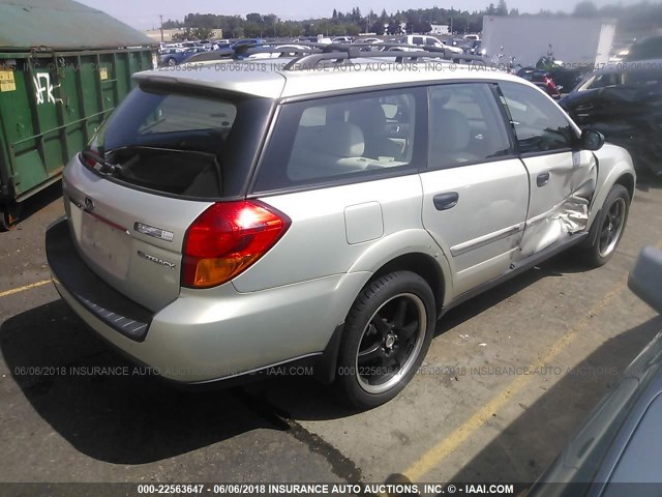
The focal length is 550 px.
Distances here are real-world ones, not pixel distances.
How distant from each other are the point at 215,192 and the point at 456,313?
2387 millimetres

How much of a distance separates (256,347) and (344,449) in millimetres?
769

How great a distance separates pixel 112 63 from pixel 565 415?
7.83 metres

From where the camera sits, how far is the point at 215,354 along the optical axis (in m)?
2.29

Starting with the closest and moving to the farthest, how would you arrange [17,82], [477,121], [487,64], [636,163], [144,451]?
[144,451] < [477,121] < [487,64] < [17,82] < [636,163]

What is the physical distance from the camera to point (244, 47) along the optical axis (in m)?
3.65

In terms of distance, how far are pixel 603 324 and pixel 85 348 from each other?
11.8ft

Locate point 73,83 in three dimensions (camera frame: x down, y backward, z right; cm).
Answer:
(-213, -708, -332)

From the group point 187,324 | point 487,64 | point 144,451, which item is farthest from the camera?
point 487,64

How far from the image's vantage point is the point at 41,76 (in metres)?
6.25

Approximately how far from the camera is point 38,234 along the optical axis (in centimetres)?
566

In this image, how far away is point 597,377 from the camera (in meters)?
3.36

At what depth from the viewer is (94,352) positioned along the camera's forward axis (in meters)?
3.46

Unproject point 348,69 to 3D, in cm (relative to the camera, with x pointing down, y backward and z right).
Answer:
(-94, -290, 9)

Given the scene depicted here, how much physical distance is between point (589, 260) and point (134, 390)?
392cm

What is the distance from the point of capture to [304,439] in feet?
9.09

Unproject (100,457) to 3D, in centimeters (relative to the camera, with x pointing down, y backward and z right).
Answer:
(99, -262, -110)

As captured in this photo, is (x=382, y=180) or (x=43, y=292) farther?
(x=43, y=292)

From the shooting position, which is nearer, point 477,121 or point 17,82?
point 477,121

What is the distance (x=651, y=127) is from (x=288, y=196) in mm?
7847

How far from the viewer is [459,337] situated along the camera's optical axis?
3756mm

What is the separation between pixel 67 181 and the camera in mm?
3055
